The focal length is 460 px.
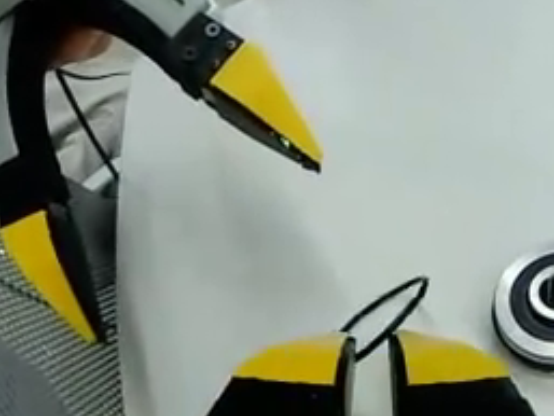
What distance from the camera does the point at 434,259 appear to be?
0.167 meters

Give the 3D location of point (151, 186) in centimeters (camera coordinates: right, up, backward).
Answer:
(-8.3, 1.2, -29.5)

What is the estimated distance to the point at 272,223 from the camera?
222mm

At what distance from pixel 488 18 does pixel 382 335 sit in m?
0.228

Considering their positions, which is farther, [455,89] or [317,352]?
[455,89]

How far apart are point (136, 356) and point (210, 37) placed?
144 mm

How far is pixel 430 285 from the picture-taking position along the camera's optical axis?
160mm

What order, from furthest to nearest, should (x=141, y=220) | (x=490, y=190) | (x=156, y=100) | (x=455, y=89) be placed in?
(x=156, y=100) > (x=141, y=220) > (x=455, y=89) > (x=490, y=190)

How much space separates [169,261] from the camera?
0.773ft

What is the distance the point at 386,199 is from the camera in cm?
19.9

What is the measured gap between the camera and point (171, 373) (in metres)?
0.184

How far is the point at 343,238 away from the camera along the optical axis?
0.195m

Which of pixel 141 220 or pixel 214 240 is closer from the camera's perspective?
pixel 214 240

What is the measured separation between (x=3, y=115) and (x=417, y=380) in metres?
0.158

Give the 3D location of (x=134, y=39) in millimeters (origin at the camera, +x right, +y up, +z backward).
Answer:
(-57, 62, -162)

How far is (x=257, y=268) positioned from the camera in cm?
20.6

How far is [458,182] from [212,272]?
0.394 feet
